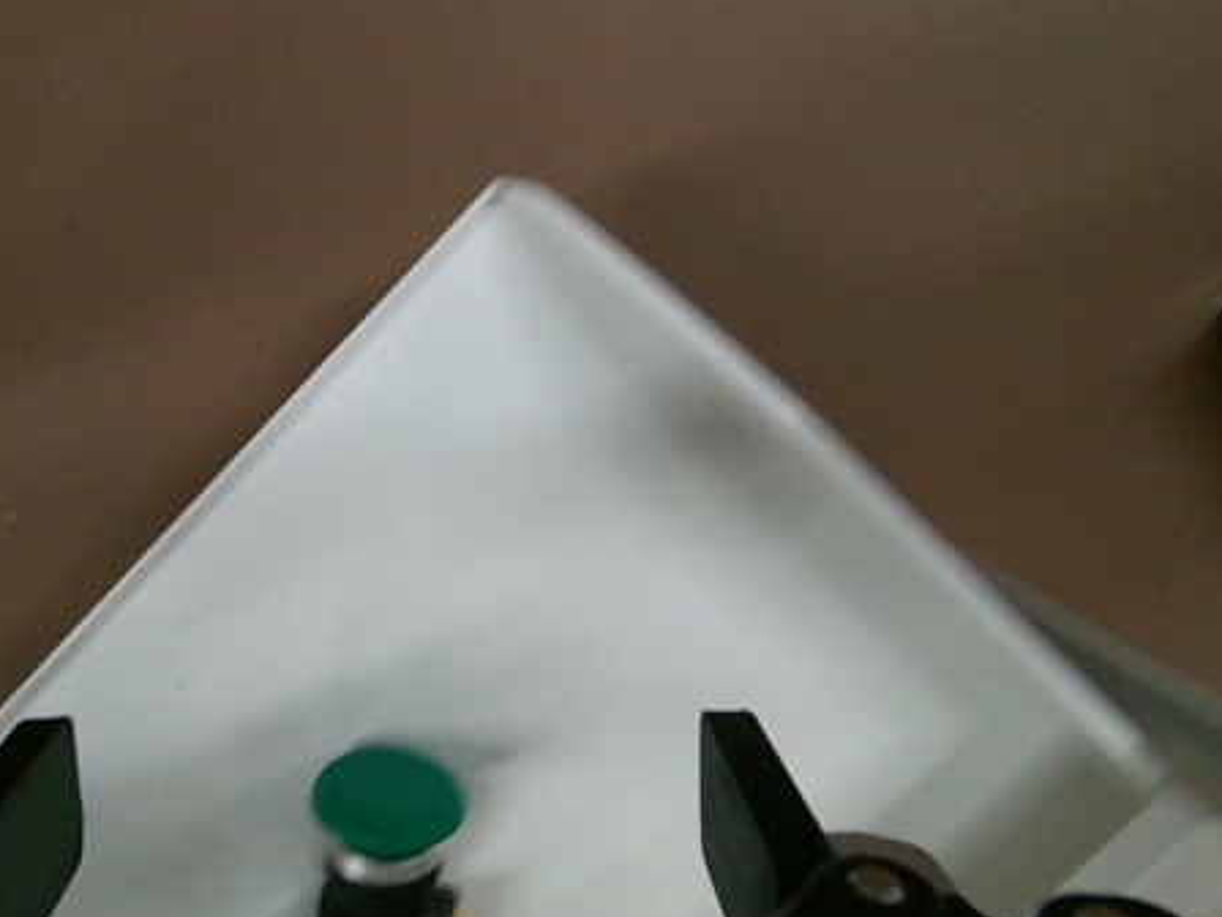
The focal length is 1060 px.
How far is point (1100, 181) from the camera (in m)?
0.352
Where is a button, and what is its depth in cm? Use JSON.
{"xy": [388, 831], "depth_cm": 29.5}
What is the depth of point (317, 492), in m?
0.276
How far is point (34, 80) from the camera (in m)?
0.331
